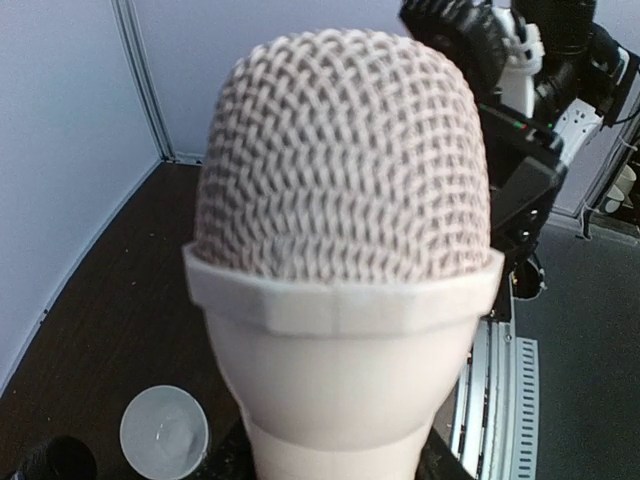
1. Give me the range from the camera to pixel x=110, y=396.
39.2 centimeters
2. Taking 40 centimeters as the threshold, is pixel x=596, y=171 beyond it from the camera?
yep
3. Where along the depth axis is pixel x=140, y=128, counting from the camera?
68.3 centimeters
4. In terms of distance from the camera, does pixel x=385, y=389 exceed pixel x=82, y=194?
nope
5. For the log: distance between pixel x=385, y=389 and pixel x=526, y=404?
47.1 centimeters
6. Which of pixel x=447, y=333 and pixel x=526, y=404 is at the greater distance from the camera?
pixel x=526, y=404
